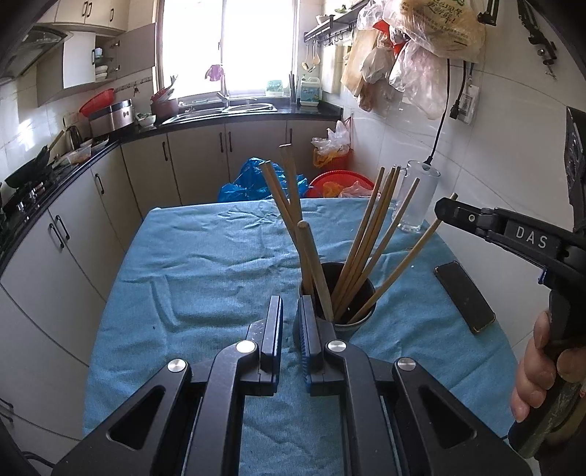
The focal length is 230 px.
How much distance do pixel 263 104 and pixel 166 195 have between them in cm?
95.1

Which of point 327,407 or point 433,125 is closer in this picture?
point 327,407

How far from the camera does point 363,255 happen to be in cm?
23.5

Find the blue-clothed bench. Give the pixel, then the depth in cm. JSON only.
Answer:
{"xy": [205, 271], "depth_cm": 36.1}

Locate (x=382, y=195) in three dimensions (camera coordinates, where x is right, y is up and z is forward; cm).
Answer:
(9.4, 5.1, 21.6)

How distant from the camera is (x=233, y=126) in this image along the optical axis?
1.172 m

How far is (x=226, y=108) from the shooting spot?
4.373ft

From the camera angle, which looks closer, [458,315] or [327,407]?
[327,407]

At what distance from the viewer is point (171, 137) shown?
1.121 meters

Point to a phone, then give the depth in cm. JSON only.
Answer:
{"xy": [464, 297], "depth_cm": 32.7}

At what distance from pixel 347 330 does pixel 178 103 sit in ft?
6.144

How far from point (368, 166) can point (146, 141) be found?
1.312m

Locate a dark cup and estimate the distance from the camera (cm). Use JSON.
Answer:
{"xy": [361, 316], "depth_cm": 21.2}

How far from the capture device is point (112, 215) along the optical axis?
1032mm

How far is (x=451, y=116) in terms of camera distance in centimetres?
44.0

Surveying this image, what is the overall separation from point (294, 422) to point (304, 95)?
1835 mm

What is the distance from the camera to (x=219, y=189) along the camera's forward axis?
4.679ft

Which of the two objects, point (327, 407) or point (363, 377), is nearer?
point (363, 377)

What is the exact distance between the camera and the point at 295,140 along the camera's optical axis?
1.295 m

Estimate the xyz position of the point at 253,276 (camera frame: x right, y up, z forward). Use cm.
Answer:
(-6.1, -5.2, 36.3)
